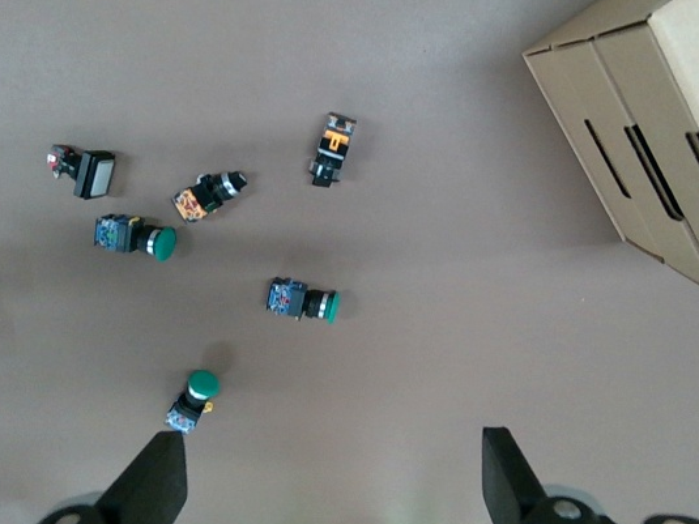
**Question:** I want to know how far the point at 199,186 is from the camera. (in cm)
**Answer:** 53.6 cm.

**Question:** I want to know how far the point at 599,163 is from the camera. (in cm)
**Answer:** 48.9 cm.

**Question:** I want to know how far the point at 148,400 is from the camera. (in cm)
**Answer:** 65.1 cm.

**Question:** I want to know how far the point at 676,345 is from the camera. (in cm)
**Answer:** 60.2 cm.

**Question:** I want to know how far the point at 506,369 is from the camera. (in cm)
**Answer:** 61.9 cm.

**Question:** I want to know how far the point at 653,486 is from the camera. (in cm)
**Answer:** 66.7 cm.

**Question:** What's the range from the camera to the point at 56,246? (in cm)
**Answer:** 59.1 cm.

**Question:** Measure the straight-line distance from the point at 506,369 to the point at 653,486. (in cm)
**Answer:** 28.1 cm.

